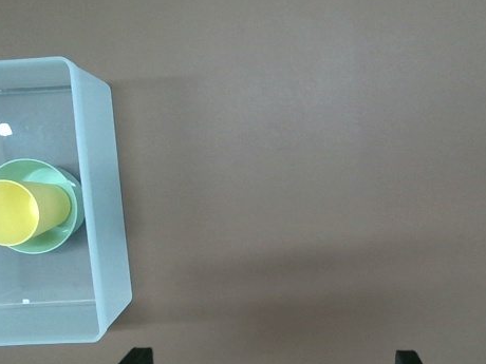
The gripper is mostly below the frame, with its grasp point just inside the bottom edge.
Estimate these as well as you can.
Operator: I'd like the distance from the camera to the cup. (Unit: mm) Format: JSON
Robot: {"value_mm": 470}
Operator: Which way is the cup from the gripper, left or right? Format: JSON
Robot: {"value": "left"}
